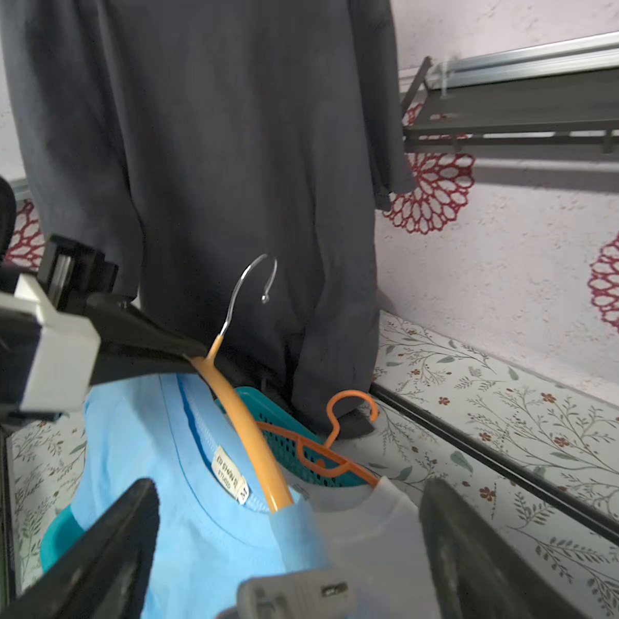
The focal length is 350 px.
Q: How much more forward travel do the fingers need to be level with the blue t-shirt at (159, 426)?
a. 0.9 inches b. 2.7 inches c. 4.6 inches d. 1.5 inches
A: c.
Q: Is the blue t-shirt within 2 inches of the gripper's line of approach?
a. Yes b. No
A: b.
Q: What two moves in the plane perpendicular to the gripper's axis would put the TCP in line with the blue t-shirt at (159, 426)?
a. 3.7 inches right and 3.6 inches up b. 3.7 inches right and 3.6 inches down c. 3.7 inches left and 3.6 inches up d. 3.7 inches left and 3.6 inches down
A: d.
